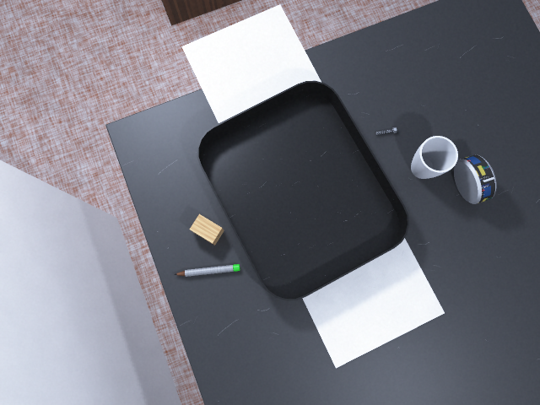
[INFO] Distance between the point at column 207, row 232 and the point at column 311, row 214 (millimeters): 194 millimetres
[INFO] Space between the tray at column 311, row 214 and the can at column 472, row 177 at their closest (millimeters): 123 millimetres
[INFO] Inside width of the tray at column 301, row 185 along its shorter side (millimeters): 279 millimetres
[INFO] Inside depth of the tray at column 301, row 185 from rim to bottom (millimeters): 50 millimetres
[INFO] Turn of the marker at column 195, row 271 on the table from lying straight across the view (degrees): 6°
